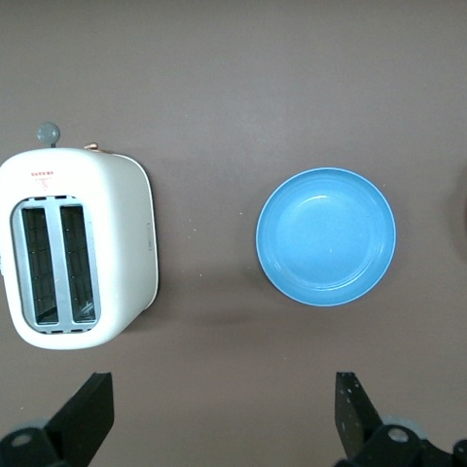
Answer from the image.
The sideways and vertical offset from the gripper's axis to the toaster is 18.1 cm to the left and 5.5 cm up.
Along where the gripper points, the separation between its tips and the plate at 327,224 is 39.1 cm.
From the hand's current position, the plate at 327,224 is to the right.
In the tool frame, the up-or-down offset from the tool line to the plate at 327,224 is 4.8 cm up.
